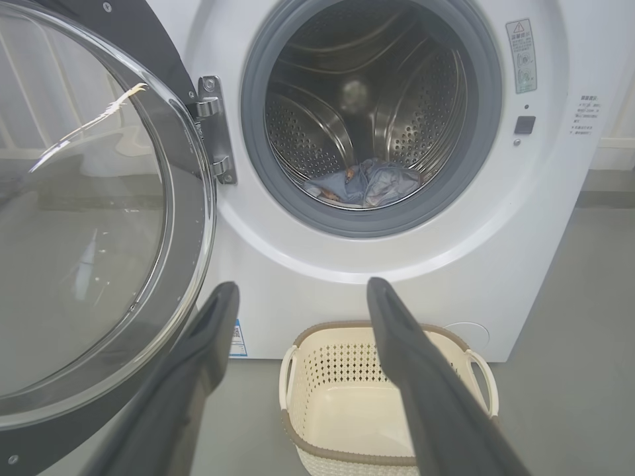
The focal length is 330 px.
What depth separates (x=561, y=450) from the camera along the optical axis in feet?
1.531

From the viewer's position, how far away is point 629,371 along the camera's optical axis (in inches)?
22.51

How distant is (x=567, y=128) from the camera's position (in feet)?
1.233

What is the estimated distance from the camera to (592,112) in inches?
14.36

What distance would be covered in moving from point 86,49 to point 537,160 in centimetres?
48.7

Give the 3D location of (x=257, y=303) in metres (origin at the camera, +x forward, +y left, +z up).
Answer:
(0.553, 0.102, -0.113)

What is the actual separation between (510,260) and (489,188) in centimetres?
11.8

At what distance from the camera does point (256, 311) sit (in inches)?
22.18

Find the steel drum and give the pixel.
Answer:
(311, 132)

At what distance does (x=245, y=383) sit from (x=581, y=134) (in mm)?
641

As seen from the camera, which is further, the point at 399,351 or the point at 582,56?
the point at 582,56

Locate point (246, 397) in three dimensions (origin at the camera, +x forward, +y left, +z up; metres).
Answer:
(0.577, 0.127, -0.286)

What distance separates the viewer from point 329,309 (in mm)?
547

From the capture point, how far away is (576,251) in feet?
3.051

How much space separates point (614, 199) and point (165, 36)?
1.522 meters

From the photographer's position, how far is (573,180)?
408mm

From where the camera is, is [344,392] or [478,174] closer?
[478,174]

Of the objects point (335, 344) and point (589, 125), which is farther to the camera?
point (335, 344)
